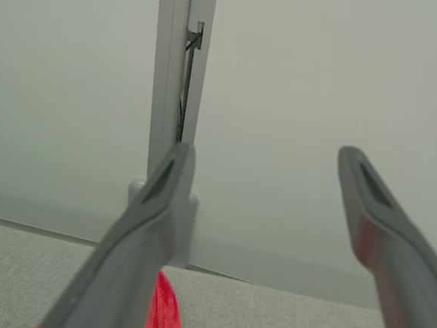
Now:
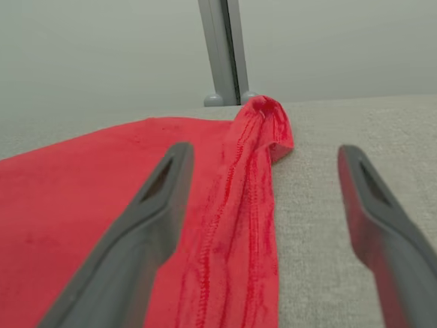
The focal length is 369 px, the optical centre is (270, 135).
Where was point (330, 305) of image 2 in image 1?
out of view
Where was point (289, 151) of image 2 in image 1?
out of view
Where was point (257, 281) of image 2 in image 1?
out of view
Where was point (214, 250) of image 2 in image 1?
out of view
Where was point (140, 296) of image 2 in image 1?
on the gripper
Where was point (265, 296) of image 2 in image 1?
out of view
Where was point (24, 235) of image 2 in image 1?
out of view
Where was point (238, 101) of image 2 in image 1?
hidden
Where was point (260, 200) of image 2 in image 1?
out of view
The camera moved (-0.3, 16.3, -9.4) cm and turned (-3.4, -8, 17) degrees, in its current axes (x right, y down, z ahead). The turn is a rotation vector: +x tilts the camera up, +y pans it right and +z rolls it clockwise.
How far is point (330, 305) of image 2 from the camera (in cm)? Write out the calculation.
In image 1: out of view, so can't triangulate
Depth by eye ~ 17.6 cm
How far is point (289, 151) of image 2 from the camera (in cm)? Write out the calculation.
In image 1: out of view, so can't triangulate
Depth by eye ~ 28.8 cm
